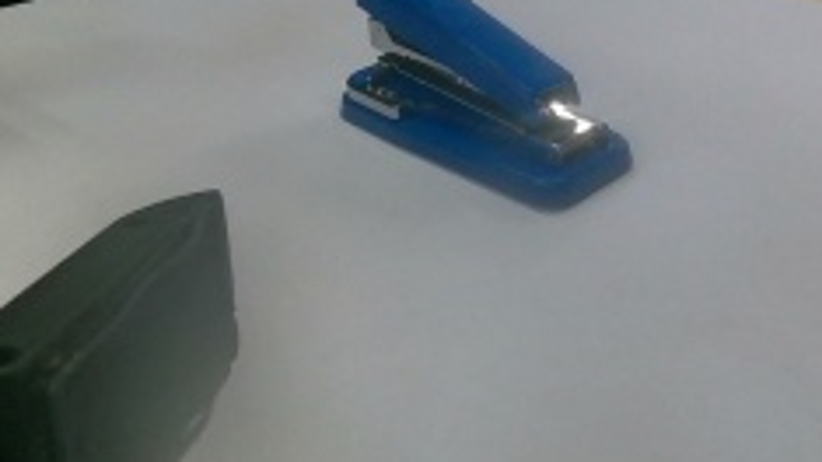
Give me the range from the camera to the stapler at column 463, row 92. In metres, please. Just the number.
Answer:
0.304
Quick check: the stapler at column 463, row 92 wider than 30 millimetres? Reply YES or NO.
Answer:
YES
